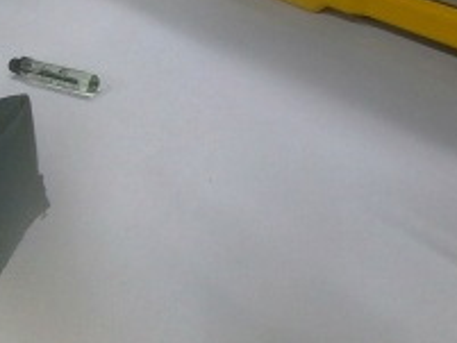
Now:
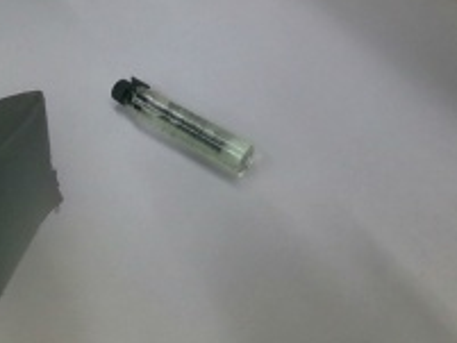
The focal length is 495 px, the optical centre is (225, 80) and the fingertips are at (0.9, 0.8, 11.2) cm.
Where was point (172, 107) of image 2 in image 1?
[46, 66]
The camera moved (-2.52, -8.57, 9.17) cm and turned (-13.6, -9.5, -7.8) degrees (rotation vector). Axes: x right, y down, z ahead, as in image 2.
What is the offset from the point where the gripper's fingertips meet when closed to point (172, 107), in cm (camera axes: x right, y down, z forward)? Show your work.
In image 1: (46, 66)
Lens distortion: small
Without the rotation = (46, 66) rotated by (13.6, 9.5, 7.8) degrees = (141, -70)
Shift in y = -70 - 107 = -177 px
Pixels from centre = -70 - 80 = -150 px
Depth = (focal length · move down - pixels from centre · move ahead) / shift = (495 · (-8.57) - (-150) · 9.17) / (-177) = (-4242.15 - (-1375.5)) / (-177) = -2866.65 / (-177) = 16.2 cm
Right of the camera = (x - centre x) · depth / focal length = (172 - 225) · 16.2 / 495 = -1.7 cm
Down from the camera = (y - centre y) · depth / focal length = (107 - 80) · 16.2 / 495 = 0.9 cm
Offset = (right, down, depth) - fingertips = (-1.7, 0.9, 16.2) - (0.9, 0.8, 11.2) = (-2.6, 0.1, 5.0) cm
Between the fingers? no
